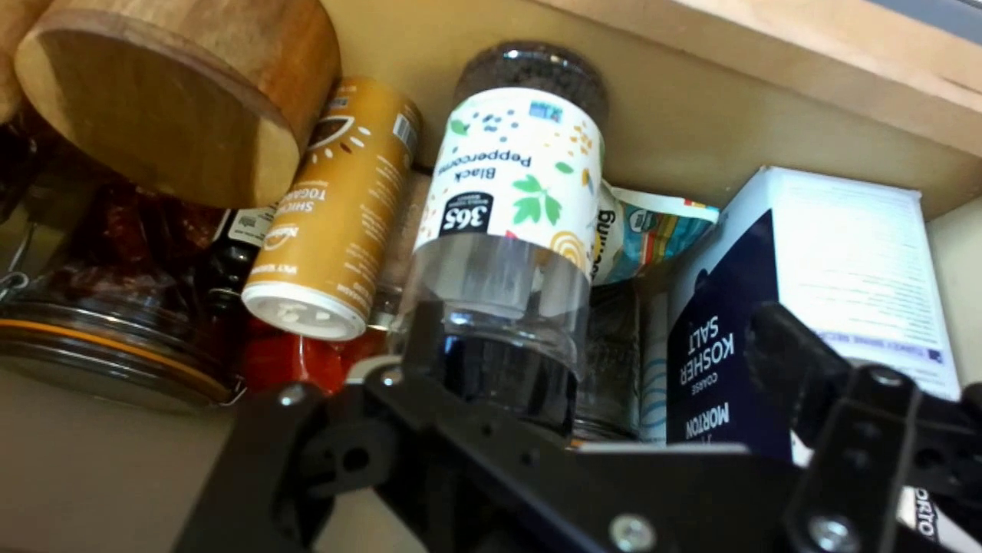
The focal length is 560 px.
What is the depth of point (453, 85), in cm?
25.2
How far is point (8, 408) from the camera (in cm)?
34.1
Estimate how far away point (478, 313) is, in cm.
16.8
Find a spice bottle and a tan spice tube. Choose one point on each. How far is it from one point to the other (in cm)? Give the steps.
Spice bottle: at (502, 254), depth ≈ 17.7 cm
Tan spice tube: at (308, 293), depth ≈ 21.0 cm
Difference in the image plane ≈ 7.3 cm
Depth difference = 21.0 - 17.7 = 3.3 cm
Total distance = sqrt(difference in the image plane^2 + depth difference^2) = sqrt(7.3^2 + 3.3^2) = 8.0 cm
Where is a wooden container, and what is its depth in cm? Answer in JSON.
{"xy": [179, 85], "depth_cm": 18.3}
